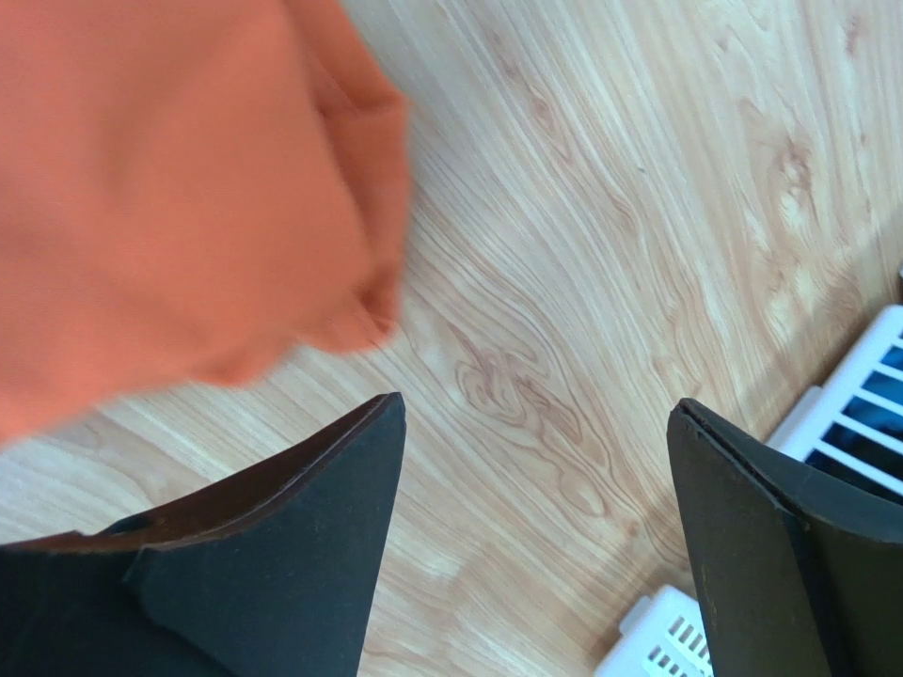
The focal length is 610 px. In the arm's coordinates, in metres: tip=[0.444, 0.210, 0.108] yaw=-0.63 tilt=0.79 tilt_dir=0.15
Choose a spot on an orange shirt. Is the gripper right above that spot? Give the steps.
Orange shirt: pixel (127, 183)
Where the gripper would land: (397, 318)
Gap right in the picture ≈ -0.072 m
Gap up in the picture ≈ 0.053 m
Picture right, in the arm's axes = (cos(yaw), sin(yaw)) = (cos(-0.63), sin(-0.63)) = (0.808, -0.589)
Picture up, in the arm's axes = (-sin(yaw), cos(yaw)) = (0.589, 0.808)
Move = gap right · picture right + gap up · picture up = -0.072 · (0.808, -0.589) + 0.053 · (0.589, 0.808) = (-0.027, 0.085) m
Target = tip + move = (0.444, 0.210) + (-0.027, 0.085) = (0.417, 0.295) m
Distance to move = √((-0.027)² + 0.085²) = 0.089 m
Lined up (within 0.02 m)? 0.089 ≥ 0.02, so no
